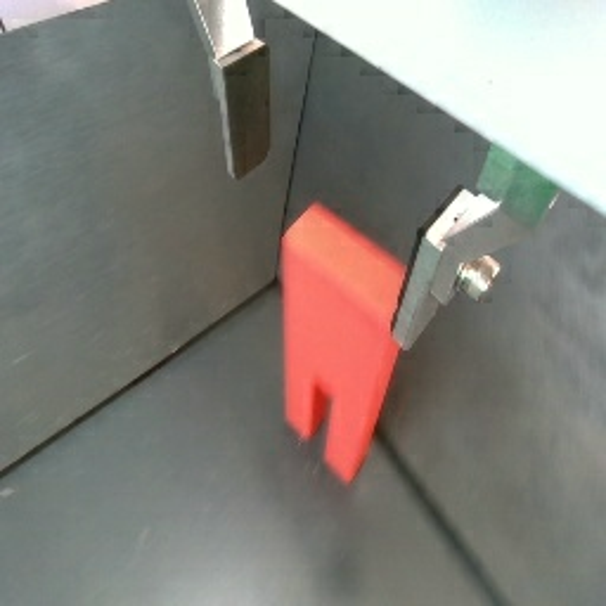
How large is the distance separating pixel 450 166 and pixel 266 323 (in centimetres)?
18.2

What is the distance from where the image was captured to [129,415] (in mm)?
299

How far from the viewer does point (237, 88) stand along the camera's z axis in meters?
0.138

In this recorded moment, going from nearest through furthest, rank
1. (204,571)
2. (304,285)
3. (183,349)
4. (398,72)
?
(398,72)
(304,285)
(204,571)
(183,349)

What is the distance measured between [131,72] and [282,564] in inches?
11.71

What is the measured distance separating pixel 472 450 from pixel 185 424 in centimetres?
21.2

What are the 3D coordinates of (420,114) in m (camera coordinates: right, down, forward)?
(0.097, -0.112, 0.288)

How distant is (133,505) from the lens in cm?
26.7

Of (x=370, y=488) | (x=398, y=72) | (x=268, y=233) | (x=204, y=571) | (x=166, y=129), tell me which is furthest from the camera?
(x=268, y=233)

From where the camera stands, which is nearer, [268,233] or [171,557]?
[171,557]

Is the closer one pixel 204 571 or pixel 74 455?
pixel 204 571

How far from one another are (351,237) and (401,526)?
0.170 meters

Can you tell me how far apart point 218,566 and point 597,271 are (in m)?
0.277

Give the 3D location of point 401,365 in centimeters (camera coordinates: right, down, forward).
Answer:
(8.0, 3.4, 28.0)

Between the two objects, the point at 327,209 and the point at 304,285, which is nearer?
the point at 304,285

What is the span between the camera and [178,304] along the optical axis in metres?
0.317

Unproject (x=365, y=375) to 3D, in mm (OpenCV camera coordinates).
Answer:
(36, 27, 190)

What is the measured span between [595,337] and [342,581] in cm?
19.4

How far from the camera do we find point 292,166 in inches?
14.06

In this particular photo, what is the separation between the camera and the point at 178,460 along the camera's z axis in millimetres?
282

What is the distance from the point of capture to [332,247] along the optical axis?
0.179 meters

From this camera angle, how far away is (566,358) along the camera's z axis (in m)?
0.224

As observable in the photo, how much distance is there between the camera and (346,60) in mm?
330
